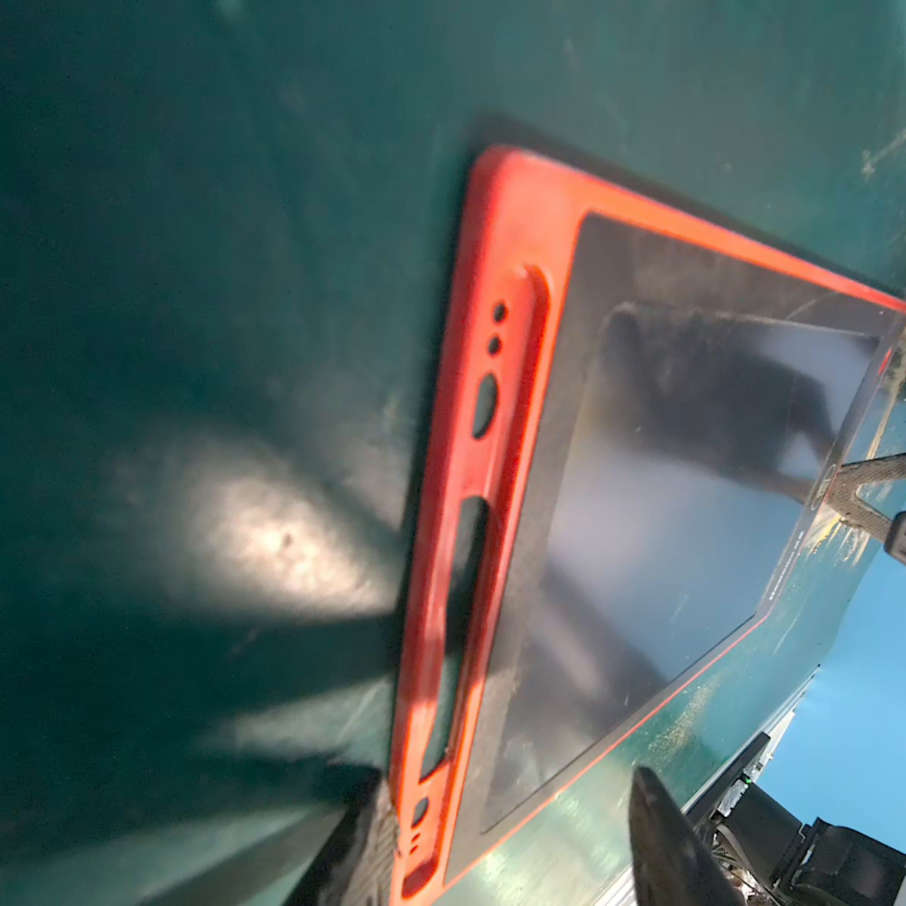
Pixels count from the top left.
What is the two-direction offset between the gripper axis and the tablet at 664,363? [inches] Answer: You'd move 1.1 in to the right and 2.5 in up.
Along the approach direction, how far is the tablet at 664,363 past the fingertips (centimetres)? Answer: Approximately 2.8 cm.
